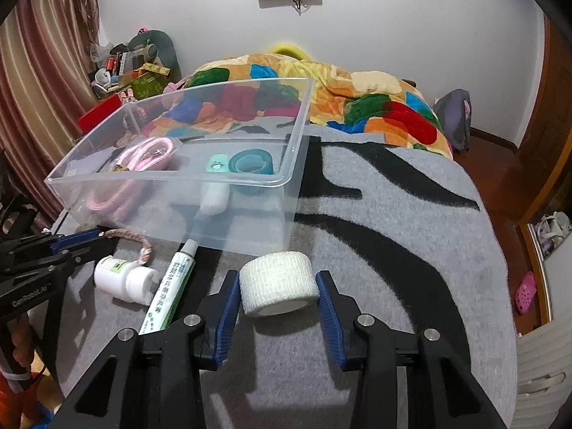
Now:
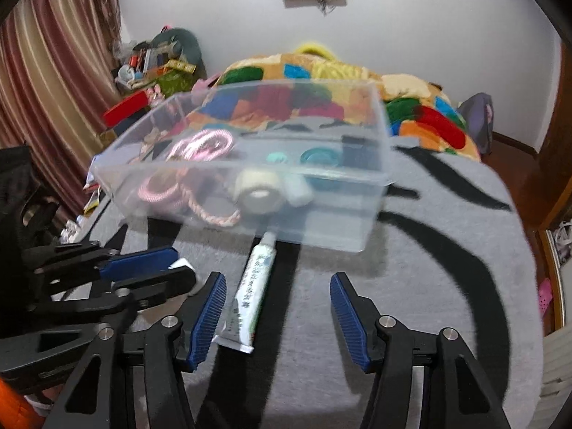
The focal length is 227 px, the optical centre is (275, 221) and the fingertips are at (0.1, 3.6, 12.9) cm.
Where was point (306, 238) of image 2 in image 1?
[228, 244]
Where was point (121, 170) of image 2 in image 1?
[73, 181]
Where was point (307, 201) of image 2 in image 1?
[221, 209]
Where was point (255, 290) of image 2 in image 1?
[167, 296]
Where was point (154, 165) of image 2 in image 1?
[98, 176]
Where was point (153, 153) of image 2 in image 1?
[109, 161]
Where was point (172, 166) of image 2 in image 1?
[111, 177]
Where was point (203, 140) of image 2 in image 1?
[146, 148]
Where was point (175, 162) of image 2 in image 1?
[115, 173]
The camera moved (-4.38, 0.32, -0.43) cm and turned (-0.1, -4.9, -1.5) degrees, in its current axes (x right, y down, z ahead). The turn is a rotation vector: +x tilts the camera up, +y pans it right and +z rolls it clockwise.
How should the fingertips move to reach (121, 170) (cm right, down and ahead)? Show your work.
Match in image 1: (73, 181)
Lens distortion: too large to triangulate
Depth by eye ≈ 15.0 cm
Right of the camera ≈ -12.5 cm
Down from the camera ≈ -4.2 cm
Offset = (right, down, depth) − fingertips = (-12.5, -4.2, 15.0) − (0.1, 3.6, 12.9) = (-12.6, -7.8, 2.1) cm
Between the fingers? no
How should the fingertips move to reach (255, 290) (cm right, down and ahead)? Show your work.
Match in image 1: (167, 296)
Lens distortion: too large to triangulate
Depth by eye ≈ 13.5 cm
Right of the camera = (x − centre x) × depth / focal length = (255 − 275) × 13.5 / 227 = -1.2 cm
Down from the camera = (y − centre y) × depth / focal length = (290 − 221) × 13.5 / 227 = 4.1 cm
Offset = (right, down, depth) − fingertips = (-1.2, 4.1, 13.5) − (0.1, 3.6, 12.9) = (-1.3, 0.5, 0.6) cm
Between the fingers? yes
